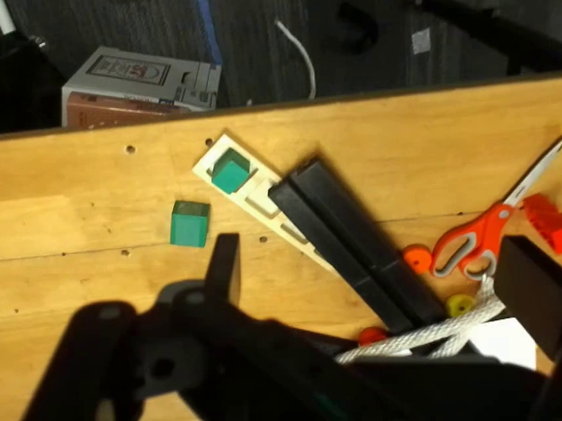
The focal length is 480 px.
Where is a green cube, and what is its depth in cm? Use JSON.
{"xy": [229, 174], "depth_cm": 47.3}
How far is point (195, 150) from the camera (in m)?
0.49
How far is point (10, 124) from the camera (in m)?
1.19
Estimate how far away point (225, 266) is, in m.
0.13
